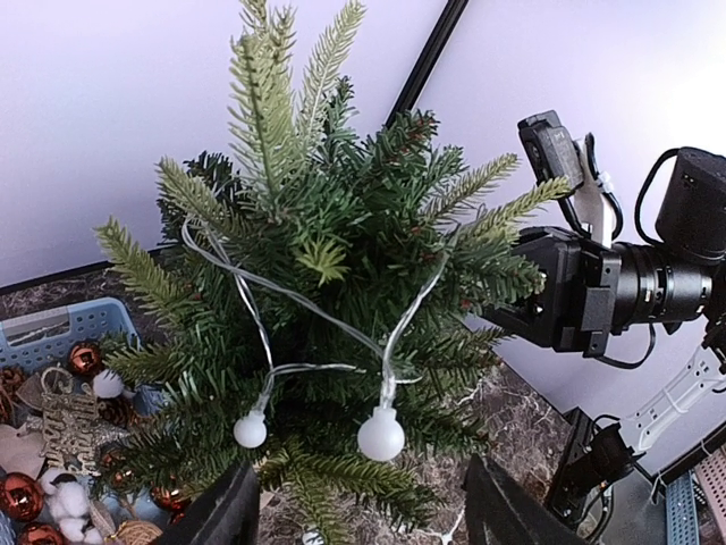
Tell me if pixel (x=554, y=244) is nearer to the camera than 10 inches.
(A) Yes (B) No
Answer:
A
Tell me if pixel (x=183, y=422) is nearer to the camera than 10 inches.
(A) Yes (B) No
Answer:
A
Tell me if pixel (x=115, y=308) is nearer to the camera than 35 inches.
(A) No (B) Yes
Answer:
B
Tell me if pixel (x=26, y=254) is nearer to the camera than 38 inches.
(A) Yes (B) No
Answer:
A
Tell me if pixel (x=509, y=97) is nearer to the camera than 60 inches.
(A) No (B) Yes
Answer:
B
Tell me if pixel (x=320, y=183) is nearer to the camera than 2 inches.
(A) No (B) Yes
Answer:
A
